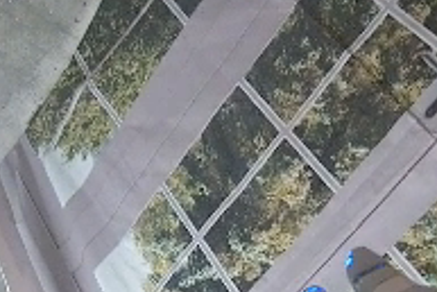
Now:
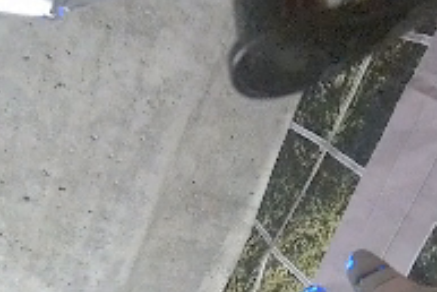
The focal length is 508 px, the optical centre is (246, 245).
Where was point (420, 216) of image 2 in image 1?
[227, 74]
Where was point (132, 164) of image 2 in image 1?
out of view
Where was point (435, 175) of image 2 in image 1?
[246, 39]
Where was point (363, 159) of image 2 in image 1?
[189, 10]
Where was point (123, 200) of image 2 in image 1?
out of view
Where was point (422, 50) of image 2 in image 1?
out of view
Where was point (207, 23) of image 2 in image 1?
out of view
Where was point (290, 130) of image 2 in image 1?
out of view
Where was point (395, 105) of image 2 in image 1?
out of view
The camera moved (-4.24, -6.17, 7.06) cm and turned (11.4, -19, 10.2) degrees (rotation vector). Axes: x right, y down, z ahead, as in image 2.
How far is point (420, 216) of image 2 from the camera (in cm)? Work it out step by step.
In image 1: (227, 74)
Lens distortion: small, but non-square pixels can throw off triangulation
Depth ≈ 70.5 cm
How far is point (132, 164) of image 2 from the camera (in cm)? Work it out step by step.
In image 1: out of view, so can't triangulate
Depth ≈ 87.5 cm
